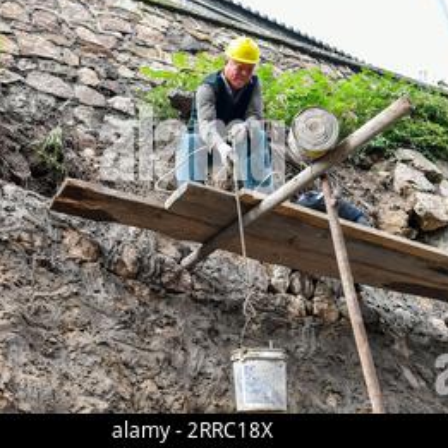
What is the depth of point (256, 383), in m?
2.922
